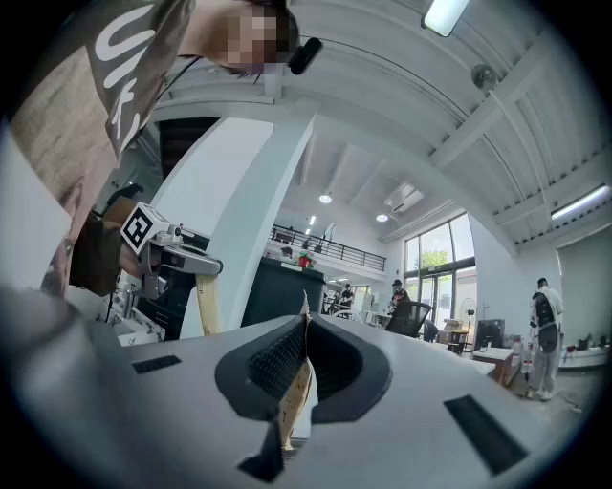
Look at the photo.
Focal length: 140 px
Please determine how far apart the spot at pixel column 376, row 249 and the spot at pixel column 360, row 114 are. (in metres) About 7.819 metres
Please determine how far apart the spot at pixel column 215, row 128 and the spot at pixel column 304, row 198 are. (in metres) About 6.821 metres
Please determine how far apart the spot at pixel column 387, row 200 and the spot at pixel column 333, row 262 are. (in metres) About 4.025 metres
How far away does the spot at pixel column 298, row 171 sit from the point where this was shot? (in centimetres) About 694.6 centimetres
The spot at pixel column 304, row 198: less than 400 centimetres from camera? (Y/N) N
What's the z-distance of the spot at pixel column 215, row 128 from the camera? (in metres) About 1.149 metres
